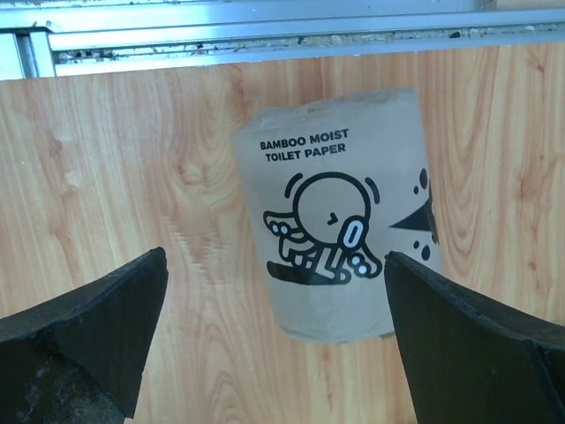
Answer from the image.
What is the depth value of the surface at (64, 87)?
It's 228 millimetres away.
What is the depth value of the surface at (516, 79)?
It's 284 millimetres away.
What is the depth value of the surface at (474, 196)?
It's 299 millimetres away.
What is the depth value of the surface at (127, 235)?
It's 253 millimetres away.
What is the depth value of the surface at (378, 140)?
It's 164 millimetres away.
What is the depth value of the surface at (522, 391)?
It's 69 millimetres away.
